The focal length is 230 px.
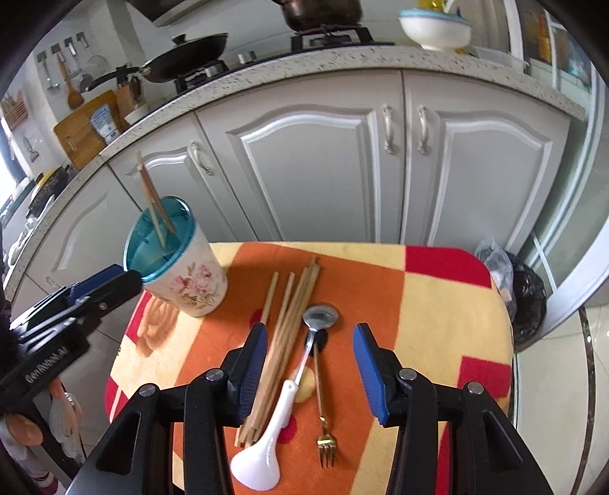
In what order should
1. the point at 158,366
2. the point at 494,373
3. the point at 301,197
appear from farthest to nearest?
the point at 301,197
the point at 158,366
the point at 494,373

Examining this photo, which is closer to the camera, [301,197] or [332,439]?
[332,439]

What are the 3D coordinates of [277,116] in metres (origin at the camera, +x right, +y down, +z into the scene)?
(-0.060, -0.313, 0.403)

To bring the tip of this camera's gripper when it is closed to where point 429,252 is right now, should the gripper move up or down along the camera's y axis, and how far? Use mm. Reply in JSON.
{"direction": "up", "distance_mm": 61}

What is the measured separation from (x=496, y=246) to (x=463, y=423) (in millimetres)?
676

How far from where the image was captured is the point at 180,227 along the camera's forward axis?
291 millimetres

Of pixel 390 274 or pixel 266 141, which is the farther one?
pixel 266 141

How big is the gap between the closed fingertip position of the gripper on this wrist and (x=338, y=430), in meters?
0.15

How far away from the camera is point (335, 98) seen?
35.0 centimetres

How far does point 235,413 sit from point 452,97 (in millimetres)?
516

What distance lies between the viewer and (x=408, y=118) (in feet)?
1.15

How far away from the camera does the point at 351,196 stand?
545 millimetres

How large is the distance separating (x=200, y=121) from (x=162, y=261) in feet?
1.22

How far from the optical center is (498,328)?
0.21 m

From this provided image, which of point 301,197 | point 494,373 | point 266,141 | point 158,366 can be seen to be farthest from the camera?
point 301,197

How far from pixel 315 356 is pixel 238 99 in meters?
0.48

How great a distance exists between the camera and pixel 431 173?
437 mm

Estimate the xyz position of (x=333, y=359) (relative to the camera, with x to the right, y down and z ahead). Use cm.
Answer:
(2.9, 9.8, 24.5)

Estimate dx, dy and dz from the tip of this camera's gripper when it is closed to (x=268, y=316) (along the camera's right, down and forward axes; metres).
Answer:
(-0.050, 0.023, 0.164)

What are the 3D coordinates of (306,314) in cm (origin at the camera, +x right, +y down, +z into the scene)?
(0.0, 5.3, 28.0)

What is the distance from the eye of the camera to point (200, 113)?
1.314ft

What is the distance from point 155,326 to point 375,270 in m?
0.36

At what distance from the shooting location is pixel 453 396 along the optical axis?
0.208 feet

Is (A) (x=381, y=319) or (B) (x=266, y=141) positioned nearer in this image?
(A) (x=381, y=319)

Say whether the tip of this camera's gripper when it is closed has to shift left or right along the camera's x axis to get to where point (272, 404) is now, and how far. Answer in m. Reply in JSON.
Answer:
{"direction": "left", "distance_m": 0.039}

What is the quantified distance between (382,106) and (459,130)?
166 millimetres

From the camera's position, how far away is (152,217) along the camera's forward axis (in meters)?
0.27
